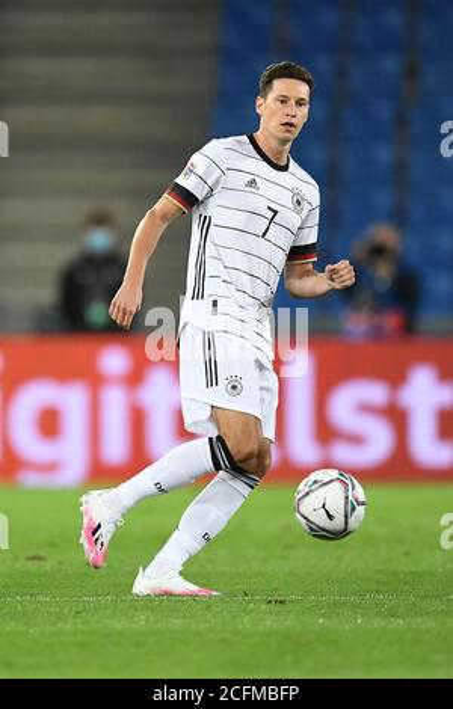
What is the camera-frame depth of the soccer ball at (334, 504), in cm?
1490.6
